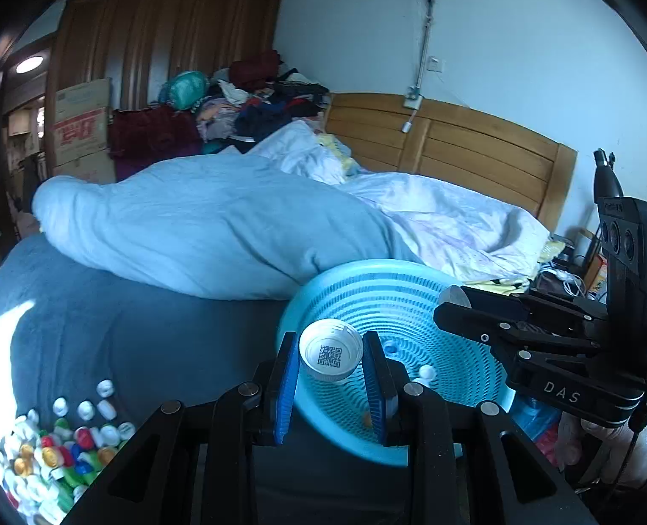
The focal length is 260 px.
Prompt: How much farther from the camera is the spot at [284, 201] than the spot at [300, 444]?
Response: Approx. 43.5 cm.

Prompt: Could you check which is nearer to the camera, the spot at [394, 358] or the spot at [153, 121]?
Response: The spot at [394, 358].

Prompt: Which sits further from the lens, the spot at [304, 240] or the spot at [293, 74]?
Response: The spot at [293, 74].

Prompt: Straight-line distance, the spot at [293, 74] to the spot at [300, 444]?
Response: Approx. 189.0 cm.

Prompt: Quick one: depth of the spot at [158, 275]?
Response: Approx. 52.8 cm.

